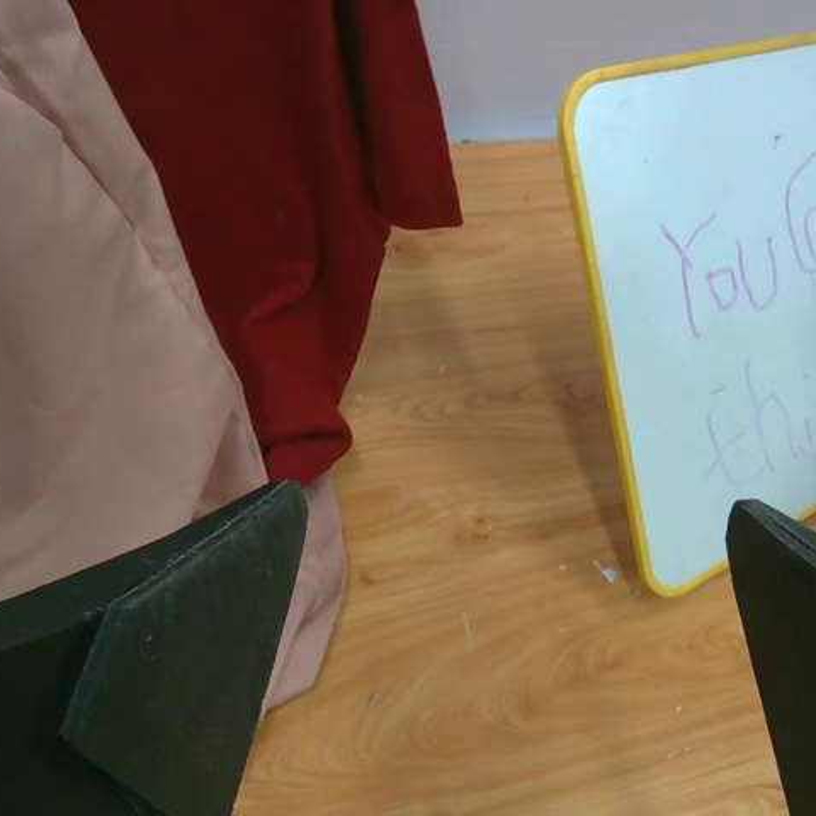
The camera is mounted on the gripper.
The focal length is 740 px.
How far forward along the approach axis does the whiteboard at x=777, y=162 sit relative to the gripper's fingertips? In mm, please. Just the number. 282
Measure the sideways offset of the whiteboard at x=777, y=162 from the jaws. In mm, please. Just the number. Positive means right. +137
